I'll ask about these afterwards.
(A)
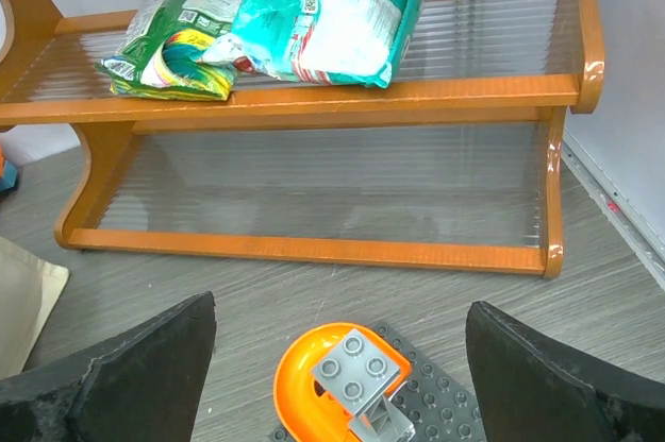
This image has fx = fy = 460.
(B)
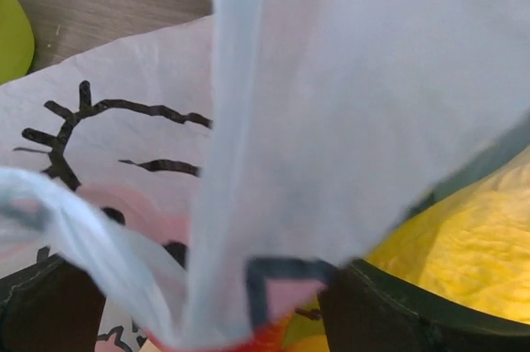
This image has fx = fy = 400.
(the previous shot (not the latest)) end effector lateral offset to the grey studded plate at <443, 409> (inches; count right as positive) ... 3
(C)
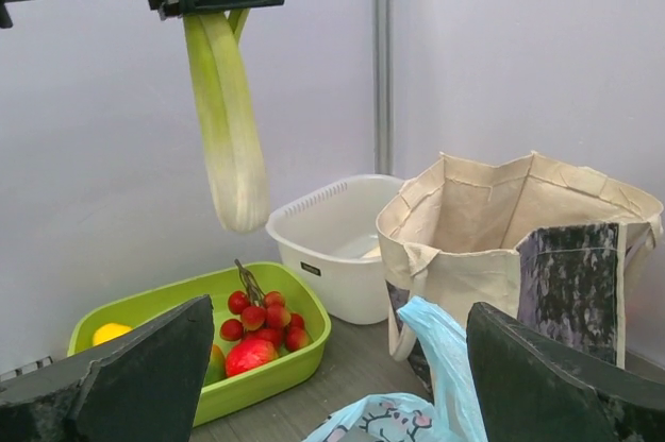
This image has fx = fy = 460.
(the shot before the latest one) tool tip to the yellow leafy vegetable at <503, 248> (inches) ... 4
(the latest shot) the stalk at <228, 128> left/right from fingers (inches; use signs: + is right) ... -4
